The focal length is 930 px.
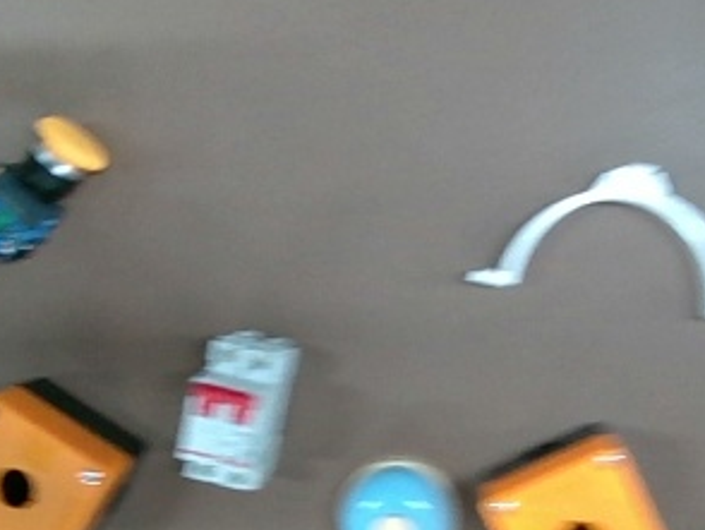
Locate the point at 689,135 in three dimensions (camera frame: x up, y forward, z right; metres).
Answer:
(0.070, 0.496, 0.182)

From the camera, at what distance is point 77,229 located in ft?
1.797

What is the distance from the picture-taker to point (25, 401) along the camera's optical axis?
0.508 meters

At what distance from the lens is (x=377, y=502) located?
49.1cm

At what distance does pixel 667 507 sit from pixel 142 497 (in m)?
0.308

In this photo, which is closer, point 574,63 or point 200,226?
point 574,63

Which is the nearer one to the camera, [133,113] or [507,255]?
[507,255]

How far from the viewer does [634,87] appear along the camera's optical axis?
1.639 feet

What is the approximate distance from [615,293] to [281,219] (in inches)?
7.49

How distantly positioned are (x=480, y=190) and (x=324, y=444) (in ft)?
0.558

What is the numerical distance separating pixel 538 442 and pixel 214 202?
0.747 feet

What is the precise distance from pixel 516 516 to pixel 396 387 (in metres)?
0.107

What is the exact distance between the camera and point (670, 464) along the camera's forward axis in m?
0.506

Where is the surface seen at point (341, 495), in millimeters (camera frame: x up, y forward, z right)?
(-135, 535, -6)

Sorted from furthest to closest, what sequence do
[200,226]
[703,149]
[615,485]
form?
[200,226], [703,149], [615,485]

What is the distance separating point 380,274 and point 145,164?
146 millimetres

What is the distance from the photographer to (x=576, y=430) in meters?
0.513

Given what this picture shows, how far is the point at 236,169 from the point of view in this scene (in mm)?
533

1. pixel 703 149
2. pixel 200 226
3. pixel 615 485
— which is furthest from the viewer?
pixel 200 226

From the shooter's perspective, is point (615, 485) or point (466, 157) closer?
point (615, 485)

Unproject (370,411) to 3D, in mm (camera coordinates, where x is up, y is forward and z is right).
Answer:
(-84, 529, 11)

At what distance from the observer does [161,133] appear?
0.538 m

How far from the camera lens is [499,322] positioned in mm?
516
